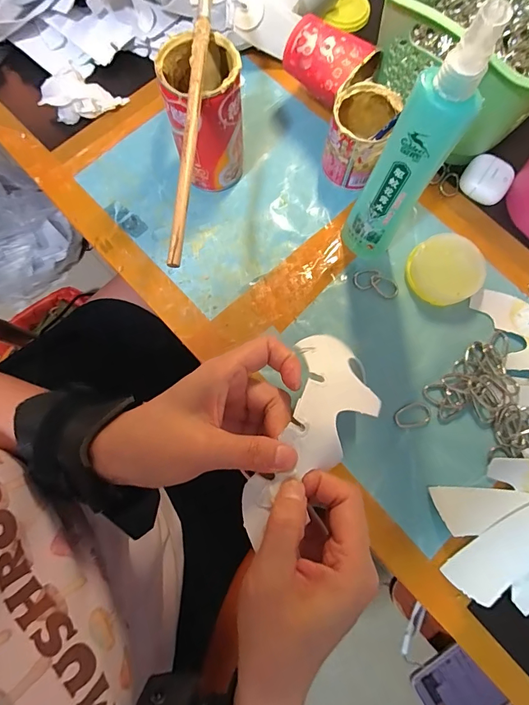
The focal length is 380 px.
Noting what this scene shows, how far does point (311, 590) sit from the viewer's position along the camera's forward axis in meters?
0.21

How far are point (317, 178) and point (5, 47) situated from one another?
1.267 feet

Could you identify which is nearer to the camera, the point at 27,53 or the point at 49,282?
the point at 27,53

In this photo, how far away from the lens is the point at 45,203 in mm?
1046

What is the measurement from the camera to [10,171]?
41.43 inches

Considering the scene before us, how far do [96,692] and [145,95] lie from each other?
51.2cm

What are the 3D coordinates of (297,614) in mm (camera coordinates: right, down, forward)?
(17, 130, 200)

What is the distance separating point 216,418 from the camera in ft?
0.75

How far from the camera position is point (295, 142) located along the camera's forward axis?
0.41 m

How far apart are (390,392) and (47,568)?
0.28m

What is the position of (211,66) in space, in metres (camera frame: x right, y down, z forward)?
(-0.046, -0.253, 0.324)

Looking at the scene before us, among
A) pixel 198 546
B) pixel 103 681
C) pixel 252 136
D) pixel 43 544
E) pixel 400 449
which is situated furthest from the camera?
pixel 198 546

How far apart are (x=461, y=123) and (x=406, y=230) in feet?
0.56

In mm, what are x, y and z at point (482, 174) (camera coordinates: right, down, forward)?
(219, -180, 376)

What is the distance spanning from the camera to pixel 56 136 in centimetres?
41.3

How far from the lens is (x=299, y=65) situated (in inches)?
13.77

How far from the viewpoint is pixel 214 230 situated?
1.265 feet

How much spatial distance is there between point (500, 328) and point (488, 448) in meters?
0.11

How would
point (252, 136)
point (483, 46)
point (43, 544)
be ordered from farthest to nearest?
point (252, 136), point (43, 544), point (483, 46)

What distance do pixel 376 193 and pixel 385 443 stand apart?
0.21 m

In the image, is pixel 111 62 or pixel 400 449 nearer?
pixel 400 449

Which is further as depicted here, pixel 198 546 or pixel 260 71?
pixel 198 546

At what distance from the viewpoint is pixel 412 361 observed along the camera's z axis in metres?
0.36
